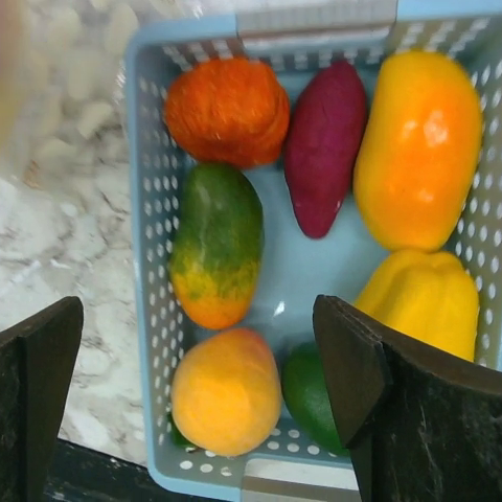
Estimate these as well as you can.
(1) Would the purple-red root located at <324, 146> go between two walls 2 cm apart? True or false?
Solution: False.
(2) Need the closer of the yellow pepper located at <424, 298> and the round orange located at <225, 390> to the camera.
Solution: The yellow pepper.
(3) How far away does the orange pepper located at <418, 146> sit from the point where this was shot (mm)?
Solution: 228 mm.
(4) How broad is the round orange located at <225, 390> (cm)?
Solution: 7.5 cm.
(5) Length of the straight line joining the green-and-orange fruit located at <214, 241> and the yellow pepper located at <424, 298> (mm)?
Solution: 126 mm.
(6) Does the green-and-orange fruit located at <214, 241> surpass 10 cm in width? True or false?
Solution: False.
